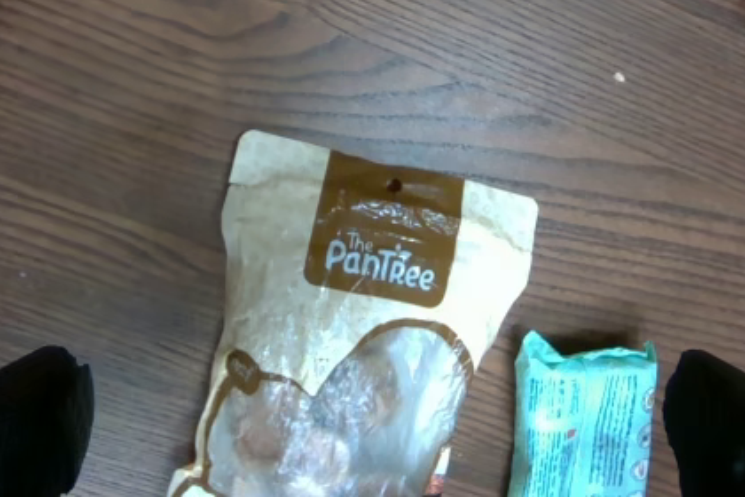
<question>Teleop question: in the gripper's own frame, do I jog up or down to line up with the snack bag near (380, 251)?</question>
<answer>down</answer>
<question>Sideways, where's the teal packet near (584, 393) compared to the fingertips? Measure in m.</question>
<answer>right by 0.113 m</answer>
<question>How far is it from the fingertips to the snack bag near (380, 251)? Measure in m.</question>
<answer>0.175 m</answer>
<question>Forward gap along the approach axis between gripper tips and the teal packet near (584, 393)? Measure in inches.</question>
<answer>5.6 in</answer>
